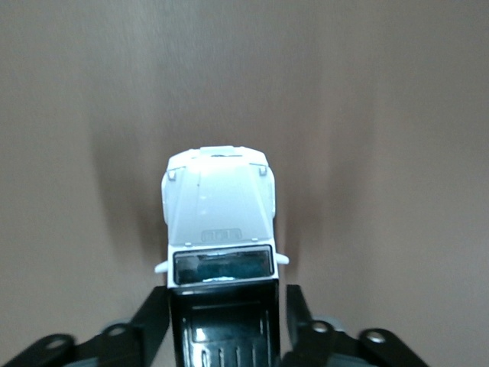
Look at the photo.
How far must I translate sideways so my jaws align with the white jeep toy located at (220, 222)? Measured left/right from the fingertips, the white jeep toy located at (220, 222) sits 1mm left.
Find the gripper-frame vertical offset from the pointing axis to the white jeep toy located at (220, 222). Relative to where the jaws point in the wrist view, the white jeep toy located at (220, 222) is 50mm up.
